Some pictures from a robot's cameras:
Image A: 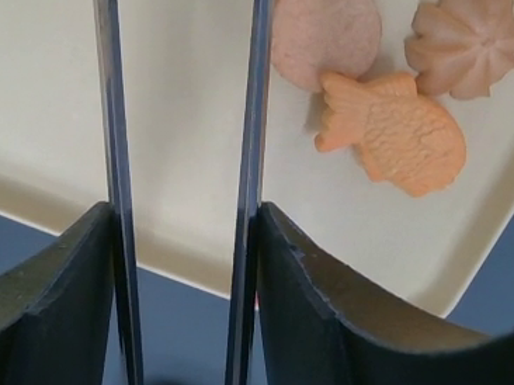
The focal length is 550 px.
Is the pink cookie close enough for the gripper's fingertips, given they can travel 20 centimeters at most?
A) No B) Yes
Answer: B) Yes
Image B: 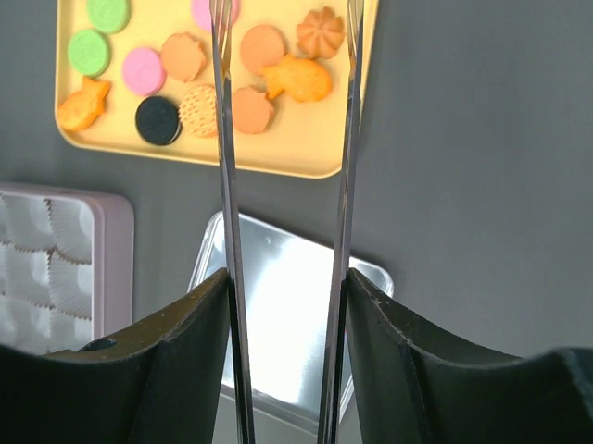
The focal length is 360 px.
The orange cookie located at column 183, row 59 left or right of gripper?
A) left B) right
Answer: A) left
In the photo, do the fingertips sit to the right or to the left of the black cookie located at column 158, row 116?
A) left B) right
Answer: B) right
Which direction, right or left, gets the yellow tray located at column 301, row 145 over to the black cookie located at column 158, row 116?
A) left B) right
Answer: A) left
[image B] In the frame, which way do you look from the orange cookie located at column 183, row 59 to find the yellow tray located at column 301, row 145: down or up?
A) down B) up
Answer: A) down
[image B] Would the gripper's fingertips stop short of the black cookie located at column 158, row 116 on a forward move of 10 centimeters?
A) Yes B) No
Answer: A) Yes
